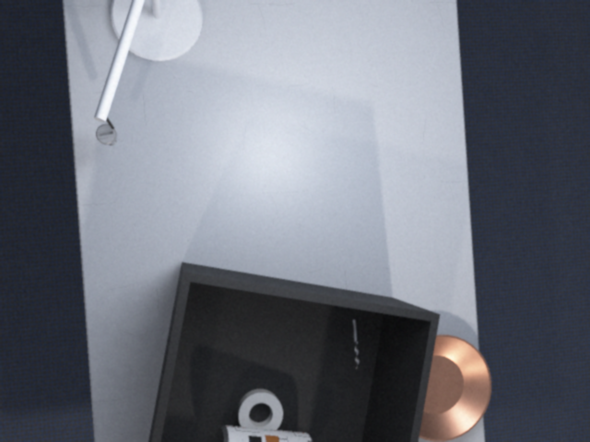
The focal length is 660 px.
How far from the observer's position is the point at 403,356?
826mm

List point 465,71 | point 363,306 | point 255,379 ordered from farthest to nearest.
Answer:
point 465,71 → point 255,379 → point 363,306

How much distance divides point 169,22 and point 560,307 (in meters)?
1.329

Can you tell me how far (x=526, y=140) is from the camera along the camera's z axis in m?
1.724

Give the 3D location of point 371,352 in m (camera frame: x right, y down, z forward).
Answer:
(0.108, 0.185, 0.923)

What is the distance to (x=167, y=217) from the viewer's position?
0.875 m

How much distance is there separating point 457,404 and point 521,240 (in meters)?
0.882

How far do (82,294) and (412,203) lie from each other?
90.5cm

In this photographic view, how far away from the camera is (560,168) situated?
5.712 ft

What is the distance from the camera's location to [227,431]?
81.9 cm

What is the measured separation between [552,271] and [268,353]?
110.6 cm

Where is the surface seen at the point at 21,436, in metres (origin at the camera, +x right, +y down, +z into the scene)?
(-0.624, 0.492, 1.500)

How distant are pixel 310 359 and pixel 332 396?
0.061 m

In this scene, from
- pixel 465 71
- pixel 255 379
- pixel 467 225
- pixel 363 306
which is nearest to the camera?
pixel 363 306

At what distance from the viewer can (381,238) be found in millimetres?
929

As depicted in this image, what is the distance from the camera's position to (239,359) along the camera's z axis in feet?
2.919

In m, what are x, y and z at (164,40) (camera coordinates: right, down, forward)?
(-0.171, -0.237, 0.861)

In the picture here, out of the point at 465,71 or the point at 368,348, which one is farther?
the point at 465,71

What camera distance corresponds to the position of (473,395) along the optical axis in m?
0.941

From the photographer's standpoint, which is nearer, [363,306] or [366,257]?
[363,306]

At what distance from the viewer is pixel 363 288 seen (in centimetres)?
92.4

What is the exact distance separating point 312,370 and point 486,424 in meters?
0.981

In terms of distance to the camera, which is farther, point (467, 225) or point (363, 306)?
point (467, 225)
